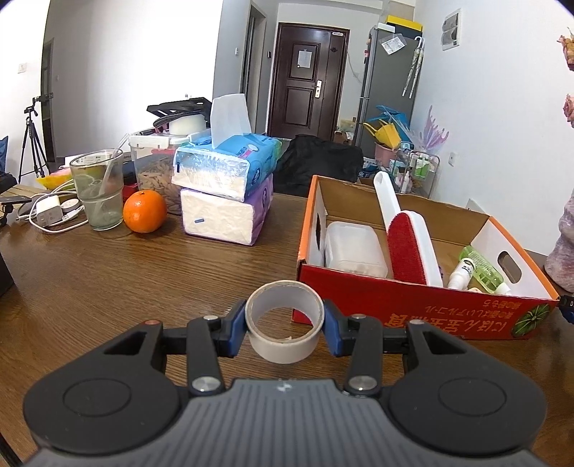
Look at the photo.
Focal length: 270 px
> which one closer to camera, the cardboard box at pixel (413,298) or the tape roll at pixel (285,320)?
the cardboard box
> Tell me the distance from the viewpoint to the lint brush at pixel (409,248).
27.0 centimetres
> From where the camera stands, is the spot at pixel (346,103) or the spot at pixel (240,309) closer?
the spot at pixel (240,309)
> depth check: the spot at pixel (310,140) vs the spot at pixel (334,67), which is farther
the spot at pixel (334,67)
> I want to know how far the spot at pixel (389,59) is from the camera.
217.9 centimetres
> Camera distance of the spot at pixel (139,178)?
38.1 centimetres
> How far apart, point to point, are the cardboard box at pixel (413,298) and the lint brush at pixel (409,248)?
7.8 centimetres
